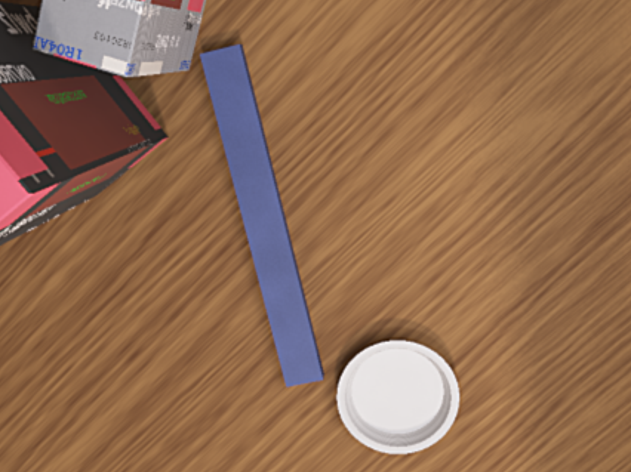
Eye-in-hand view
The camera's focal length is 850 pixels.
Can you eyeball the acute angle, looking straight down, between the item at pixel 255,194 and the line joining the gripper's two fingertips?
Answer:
Roughly 77°.
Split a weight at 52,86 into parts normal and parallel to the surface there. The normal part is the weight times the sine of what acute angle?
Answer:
Roughly 0°.
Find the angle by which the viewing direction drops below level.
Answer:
Roughly 77°.
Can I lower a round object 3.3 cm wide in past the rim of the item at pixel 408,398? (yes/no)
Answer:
Yes.
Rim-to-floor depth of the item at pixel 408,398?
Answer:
Roughly 0.8 cm.
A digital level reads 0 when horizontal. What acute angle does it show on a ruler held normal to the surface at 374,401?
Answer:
Roughly 90°.
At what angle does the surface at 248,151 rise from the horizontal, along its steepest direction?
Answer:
Roughly 0°.
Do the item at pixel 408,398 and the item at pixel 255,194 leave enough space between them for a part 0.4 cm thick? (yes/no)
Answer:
Yes.
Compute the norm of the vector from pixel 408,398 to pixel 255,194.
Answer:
Roughly 13.1 cm.
